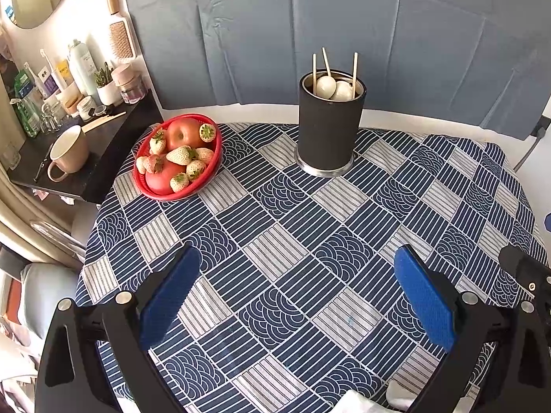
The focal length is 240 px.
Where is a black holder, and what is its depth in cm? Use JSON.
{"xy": [331, 123], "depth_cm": 35.7}
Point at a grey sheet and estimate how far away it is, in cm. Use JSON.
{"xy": [355, 2], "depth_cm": 35.6}
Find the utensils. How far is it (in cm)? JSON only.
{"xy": [342, 92], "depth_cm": 38.5}
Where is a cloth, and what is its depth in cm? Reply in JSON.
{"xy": [296, 237], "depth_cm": 37.2}
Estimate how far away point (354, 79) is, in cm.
37.0
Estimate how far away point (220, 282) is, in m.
0.32
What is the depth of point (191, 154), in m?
0.37
